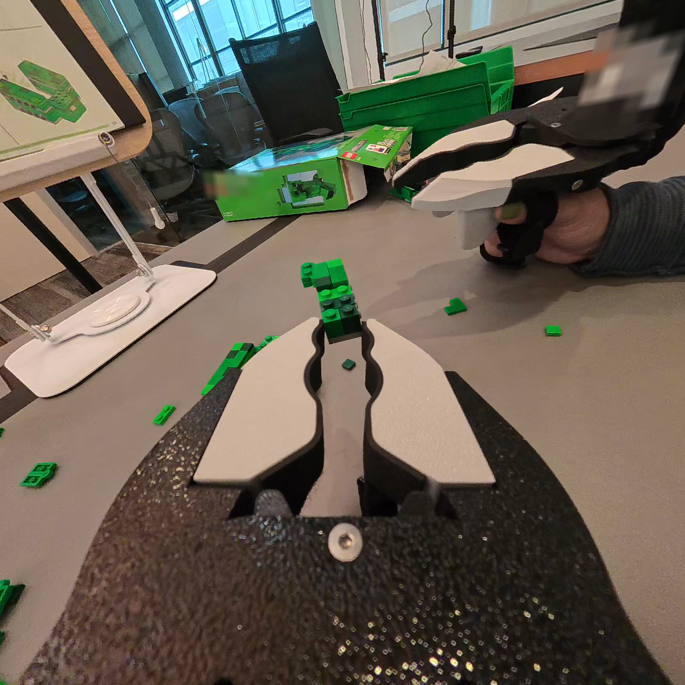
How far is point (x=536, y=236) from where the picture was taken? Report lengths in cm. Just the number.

20.9

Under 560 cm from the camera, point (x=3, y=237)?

Yes

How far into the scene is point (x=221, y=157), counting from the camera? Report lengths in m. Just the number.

3.095

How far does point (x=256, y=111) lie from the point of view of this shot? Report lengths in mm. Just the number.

3130

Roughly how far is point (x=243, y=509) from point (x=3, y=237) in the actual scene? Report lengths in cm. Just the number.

390.2

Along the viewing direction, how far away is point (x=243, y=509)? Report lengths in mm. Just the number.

62

